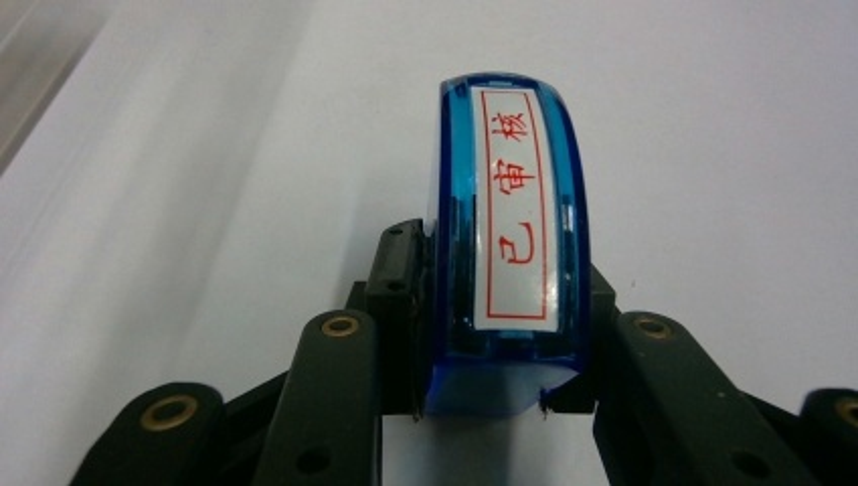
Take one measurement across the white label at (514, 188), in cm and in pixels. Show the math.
Real span ≈ 3.1 cm
Opposite edges: (513, 89), (516, 328)
Span in the image = √((516 − 513)² + (328 − 89)²) = 239 px
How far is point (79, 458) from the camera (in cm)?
9.1
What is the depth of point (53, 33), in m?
0.142
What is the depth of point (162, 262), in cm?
11.1
